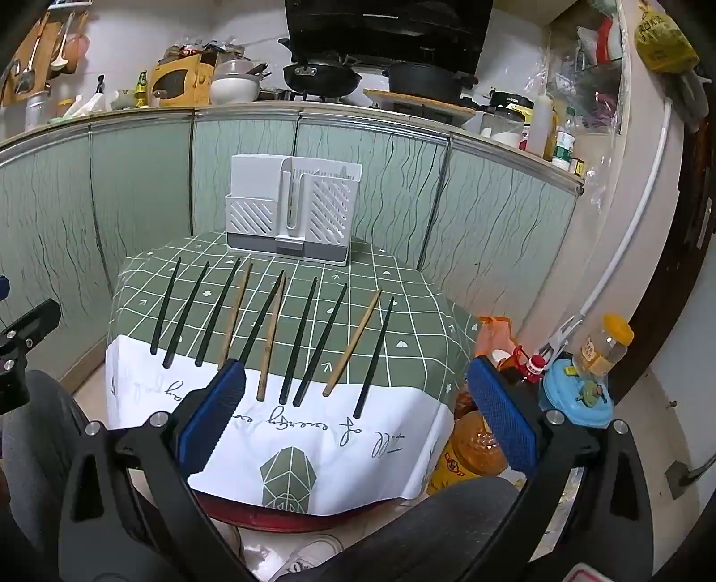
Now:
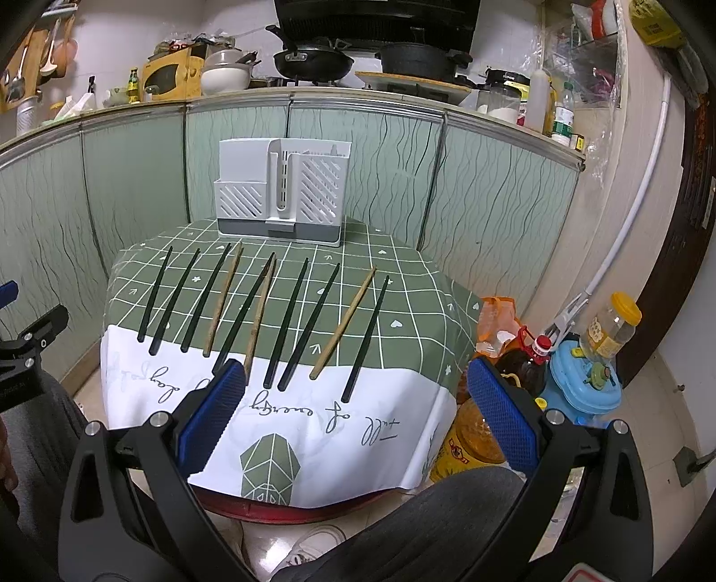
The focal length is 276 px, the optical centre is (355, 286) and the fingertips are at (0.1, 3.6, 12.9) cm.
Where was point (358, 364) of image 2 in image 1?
[368, 382]
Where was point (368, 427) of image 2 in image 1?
[378, 441]
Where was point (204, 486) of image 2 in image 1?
[220, 495]
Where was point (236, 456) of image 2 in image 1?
[255, 468]
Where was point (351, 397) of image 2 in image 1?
[362, 413]
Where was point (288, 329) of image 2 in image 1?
[301, 347]
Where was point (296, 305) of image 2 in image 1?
[307, 323]
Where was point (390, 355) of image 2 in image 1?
[397, 374]
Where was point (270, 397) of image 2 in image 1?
[286, 412]
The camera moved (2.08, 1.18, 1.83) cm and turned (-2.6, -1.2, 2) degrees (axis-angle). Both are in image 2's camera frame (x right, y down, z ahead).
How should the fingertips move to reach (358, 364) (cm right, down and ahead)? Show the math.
Same point in image 1: (368, 382)
Lens distortion: small
With the camera's turn undone = (368, 382) rotated by (2.6, 1.2, -2) degrees = (377, 368)
Parallax in x = 377 − 358 = 19 px
Pixels from centre = 377 − 355 = 22 px
Depth = (focal length × move right − pixels from centre × move ahead) ÷ parallax = (276 × 2.08 − 22 × 1.83) ÷ 19 = (574.08 − 40.26) ÷ 19 = 533.82 ÷ 19 = 28.1 cm
Right of the camera ≈ 0.4 cm
Down from the camera ≈ 8.2 cm
From the fingertips = (right, down, depth) − fingertips = (0.4, 8.2, 28.1) − (0.1, 3.6, 12.9) = (0.3, 4.6, 15.2) cm
Is that point where the fingertips would close? no
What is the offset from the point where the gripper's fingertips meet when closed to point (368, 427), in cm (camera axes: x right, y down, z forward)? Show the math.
Same point in image 1: (378, 441)
Lens distortion: too large to triangulate
Estimated depth ≈ 22.9 cm
Right of the camera ≈ 1.3 cm
Down from the camera ≈ 13.0 cm
From the fingertips = (right, down, depth) − fingertips = (1.3, 13.0, 22.9) − (0.1, 3.6, 12.9) = (1.2, 9.4, 10.0) cm
Is that point where the fingertips would close? no
